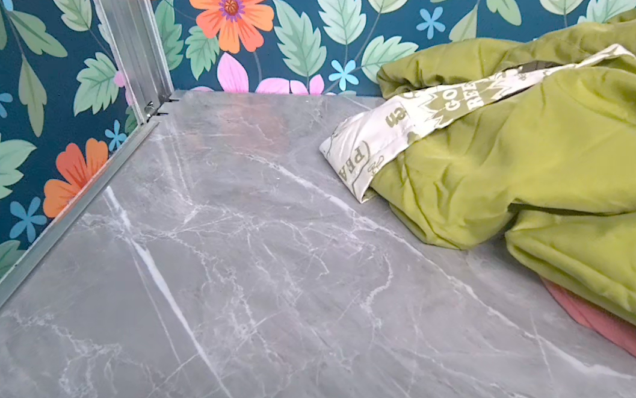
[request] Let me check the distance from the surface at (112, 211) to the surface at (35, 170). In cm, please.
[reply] Somewhere around 11.3 centimeters.
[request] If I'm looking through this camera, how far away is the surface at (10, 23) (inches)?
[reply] About 13.4 inches.
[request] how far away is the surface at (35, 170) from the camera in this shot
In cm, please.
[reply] Roughly 36.4 centimeters from the viewpoint.
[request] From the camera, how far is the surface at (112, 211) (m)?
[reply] Looks like 0.305 meters.
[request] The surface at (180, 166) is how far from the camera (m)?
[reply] I'd say 0.343 meters.
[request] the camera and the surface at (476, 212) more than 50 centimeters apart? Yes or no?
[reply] No.
